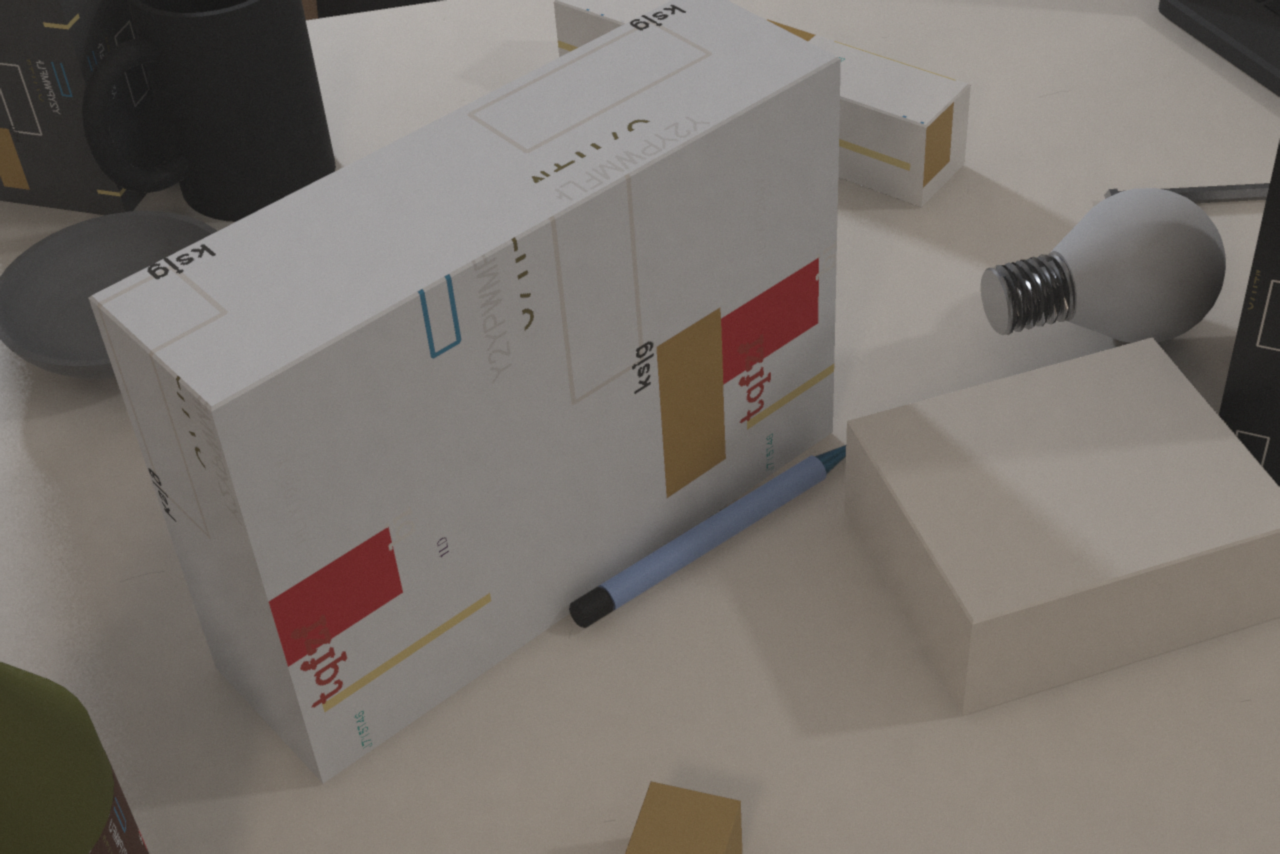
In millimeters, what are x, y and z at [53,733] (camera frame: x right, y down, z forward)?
(-134, 70, 416)

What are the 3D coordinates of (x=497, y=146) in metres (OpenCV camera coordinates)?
(-0.041, -0.080, 0.519)

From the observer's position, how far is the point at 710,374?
1.903 ft

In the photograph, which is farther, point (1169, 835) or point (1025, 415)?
point (1025, 415)

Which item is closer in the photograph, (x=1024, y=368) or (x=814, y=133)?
(x=814, y=133)

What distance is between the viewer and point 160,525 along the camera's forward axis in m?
0.636

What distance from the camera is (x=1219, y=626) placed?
56.9 cm

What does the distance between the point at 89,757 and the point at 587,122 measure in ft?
0.738

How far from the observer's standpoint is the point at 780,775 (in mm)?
544

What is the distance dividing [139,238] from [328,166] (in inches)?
3.51

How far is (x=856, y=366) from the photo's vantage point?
2.215 ft

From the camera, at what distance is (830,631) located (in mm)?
583

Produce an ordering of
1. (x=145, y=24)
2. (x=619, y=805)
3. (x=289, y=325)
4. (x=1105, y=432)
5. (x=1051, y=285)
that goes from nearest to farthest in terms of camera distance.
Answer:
(x=289, y=325) < (x=619, y=805) < (x=1105, y=432) < (x=1051, y=285) < (x=145, y=24)

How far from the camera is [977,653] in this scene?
53.6 centimetres

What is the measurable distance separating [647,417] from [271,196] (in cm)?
26.2

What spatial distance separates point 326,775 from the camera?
550 millimetres

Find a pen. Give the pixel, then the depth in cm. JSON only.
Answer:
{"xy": [703, 538], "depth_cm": 60.5}

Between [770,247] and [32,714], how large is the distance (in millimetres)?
266
